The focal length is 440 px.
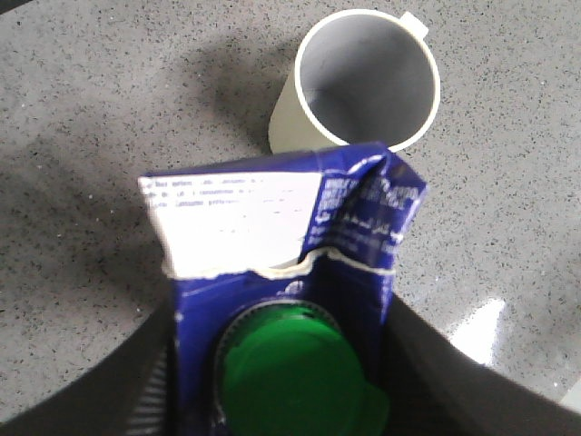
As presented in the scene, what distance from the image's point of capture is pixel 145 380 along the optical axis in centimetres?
7.4

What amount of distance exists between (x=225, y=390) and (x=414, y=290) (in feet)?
0.908

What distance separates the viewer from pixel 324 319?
9.3 centimetres

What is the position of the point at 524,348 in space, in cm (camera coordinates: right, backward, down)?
(18.0, -34.6, 11.6)

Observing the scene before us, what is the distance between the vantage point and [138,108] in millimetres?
314

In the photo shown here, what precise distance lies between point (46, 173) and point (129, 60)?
0.319 feet

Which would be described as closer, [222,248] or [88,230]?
[222,248]

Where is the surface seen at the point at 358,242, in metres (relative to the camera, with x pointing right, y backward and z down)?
(0.014, -0.094, 0.010)

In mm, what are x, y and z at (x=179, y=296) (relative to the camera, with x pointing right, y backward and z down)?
(-22, -87, 19)

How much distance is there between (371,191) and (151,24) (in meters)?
0.293

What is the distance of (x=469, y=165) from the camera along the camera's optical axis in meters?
0.367

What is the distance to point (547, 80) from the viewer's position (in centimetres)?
39.4

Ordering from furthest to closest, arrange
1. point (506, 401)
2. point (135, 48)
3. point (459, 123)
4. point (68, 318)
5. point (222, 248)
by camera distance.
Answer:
1. point (459, 123)
2. point (135, 48)
3. point (68, 318)
4. point (222, 248)
5. point (506, 401)

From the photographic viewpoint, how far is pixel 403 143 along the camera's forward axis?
0.243m

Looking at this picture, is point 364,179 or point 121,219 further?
point 121,219

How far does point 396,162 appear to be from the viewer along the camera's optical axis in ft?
0.295

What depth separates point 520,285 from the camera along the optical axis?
1.166ft

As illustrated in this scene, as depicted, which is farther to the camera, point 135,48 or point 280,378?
point 135,48

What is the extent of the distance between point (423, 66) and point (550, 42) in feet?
0.765

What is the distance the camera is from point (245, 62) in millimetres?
339

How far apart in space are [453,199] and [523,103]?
0.111 meters

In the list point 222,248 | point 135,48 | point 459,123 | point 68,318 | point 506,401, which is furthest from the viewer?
point 459,123
